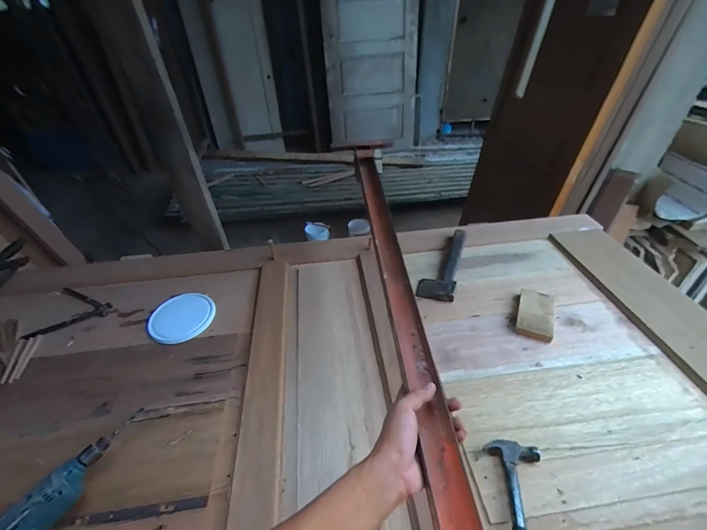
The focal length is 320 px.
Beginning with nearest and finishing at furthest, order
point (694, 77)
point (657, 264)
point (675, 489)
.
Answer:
point (675, 489), point (694, 77), point (657, 264)

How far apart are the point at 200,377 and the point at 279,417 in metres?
0.239

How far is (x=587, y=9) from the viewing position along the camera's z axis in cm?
122.9

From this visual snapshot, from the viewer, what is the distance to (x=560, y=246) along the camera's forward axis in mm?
1115

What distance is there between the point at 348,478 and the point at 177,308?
2.476 feet

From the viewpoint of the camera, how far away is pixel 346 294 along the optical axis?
0.985m

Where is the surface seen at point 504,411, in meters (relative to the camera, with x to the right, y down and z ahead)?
(0.325, 0.315, 0.696)

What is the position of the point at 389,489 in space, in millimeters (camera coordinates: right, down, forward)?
(42, 262, 379)

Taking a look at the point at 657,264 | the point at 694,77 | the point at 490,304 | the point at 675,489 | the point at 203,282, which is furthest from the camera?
the point at 657,264

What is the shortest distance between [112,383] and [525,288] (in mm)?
1118

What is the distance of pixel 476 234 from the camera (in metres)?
1.183

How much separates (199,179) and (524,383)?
148.4cm

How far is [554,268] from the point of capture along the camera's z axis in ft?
3.379

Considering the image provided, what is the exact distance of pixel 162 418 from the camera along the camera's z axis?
715 mm

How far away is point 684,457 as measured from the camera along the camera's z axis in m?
0.605

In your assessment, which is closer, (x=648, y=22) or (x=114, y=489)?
(x=114, y=489)

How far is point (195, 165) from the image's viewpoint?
138.1 centimetres

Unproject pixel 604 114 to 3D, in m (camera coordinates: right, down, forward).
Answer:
(0.898, -0.539, 1.163)

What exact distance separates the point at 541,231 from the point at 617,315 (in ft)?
1.321

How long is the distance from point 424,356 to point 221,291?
0.720 m

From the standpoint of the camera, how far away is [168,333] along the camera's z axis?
2.886 feet

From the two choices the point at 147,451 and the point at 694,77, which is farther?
the point at 694,77

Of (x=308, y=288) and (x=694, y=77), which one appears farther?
(x=694, y=77)
